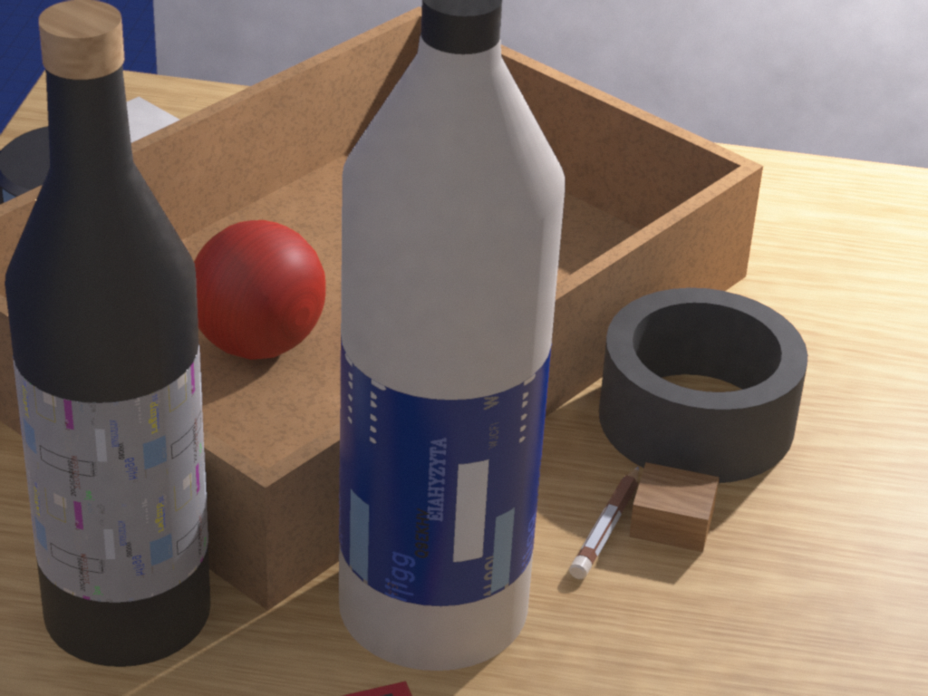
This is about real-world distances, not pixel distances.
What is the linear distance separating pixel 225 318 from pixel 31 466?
8.03 inches

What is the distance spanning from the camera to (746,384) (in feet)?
3.490

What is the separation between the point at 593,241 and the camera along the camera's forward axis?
3.837 feet

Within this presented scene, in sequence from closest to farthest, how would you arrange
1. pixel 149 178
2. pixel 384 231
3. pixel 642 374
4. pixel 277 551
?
pixel 384 231, pixel 277 551, pixel 642 374, pixel 149 178

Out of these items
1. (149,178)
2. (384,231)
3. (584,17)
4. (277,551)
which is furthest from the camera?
(584,17)

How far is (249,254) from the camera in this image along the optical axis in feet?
3.351

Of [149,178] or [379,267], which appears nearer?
[379,267]

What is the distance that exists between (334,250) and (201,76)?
19.92 inches

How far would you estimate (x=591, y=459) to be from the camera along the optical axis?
1017mm

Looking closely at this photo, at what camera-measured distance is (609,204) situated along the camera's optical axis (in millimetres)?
1190

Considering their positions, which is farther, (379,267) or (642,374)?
(642,374)

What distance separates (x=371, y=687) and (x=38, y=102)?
54.6cm

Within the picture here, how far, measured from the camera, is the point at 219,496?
90.4 centimetres

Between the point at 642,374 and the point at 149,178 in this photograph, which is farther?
the point at 149,178

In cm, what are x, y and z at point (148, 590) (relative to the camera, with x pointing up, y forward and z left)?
(-10.5, 86.4, 13.6)

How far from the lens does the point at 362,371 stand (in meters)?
0.813

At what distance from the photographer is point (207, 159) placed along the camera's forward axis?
3.735 feet

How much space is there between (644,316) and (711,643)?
0.194 m

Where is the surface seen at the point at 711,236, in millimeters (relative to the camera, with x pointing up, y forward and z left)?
(61, 1097, -136)

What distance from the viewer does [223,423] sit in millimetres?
1022

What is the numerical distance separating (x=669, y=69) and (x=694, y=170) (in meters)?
0.421

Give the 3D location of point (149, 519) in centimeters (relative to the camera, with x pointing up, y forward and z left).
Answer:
(-7.2, 84.1, 13.2)

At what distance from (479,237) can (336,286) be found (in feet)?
1.229
